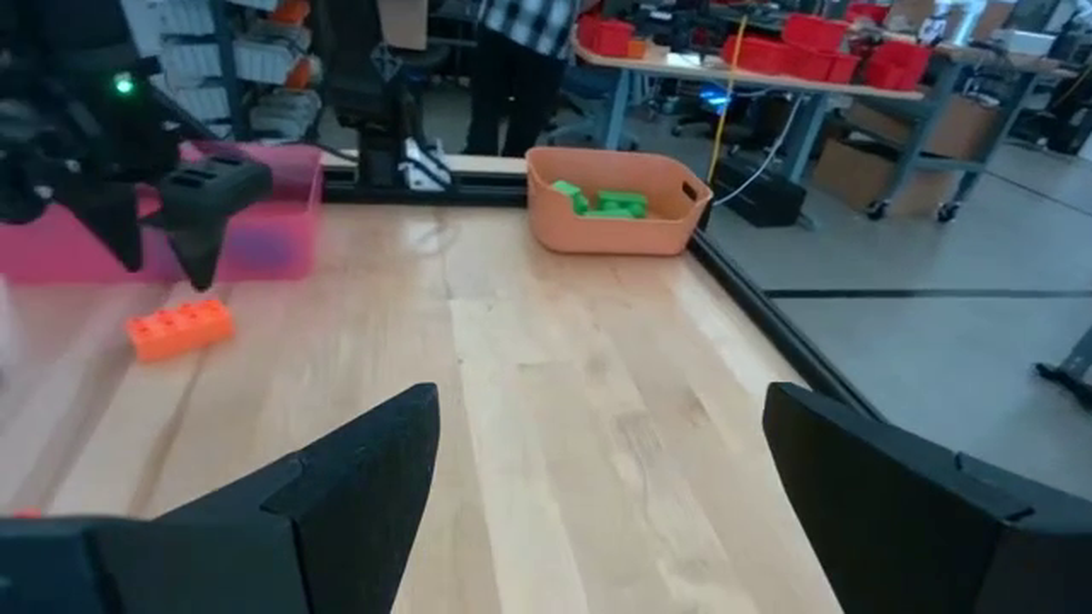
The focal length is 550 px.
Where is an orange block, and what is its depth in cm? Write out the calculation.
Position in the image: (183, 330)
Endpoints: (174, 308), (186, 349)
Apparent size = sqrt((186 - 174)^2 + (349 - 308)^2) = 43 px
Real size ≈ 3.3 cm
Distance from the camera = focal length * real size / apparent size = 550 * 3.3 / 43 = 42.2 cm
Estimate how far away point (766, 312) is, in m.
0.540
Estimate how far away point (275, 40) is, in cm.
236.1
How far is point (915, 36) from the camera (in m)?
2.751
